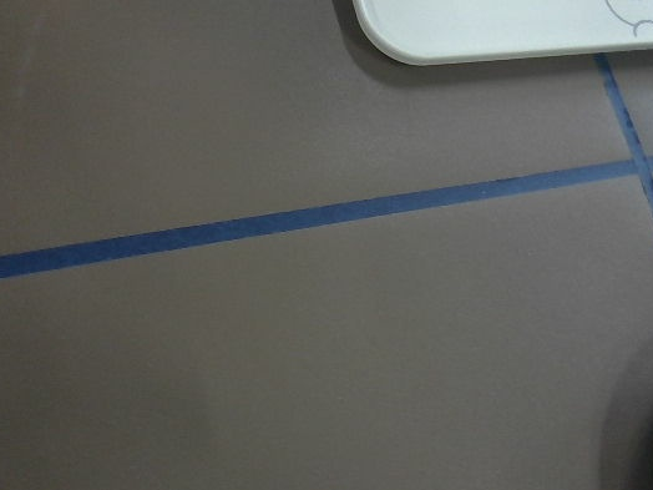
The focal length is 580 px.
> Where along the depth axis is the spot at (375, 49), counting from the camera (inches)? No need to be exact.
Approx. 13 inches
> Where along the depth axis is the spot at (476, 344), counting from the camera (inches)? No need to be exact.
Approx. 11 inches
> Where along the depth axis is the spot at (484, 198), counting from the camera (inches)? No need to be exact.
Approx. 12 inches
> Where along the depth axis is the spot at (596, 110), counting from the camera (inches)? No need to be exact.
Approx. 14 inches
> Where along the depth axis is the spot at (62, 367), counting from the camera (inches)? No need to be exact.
Approx. 10 inches
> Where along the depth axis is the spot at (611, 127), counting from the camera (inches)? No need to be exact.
Approx. 14 inches
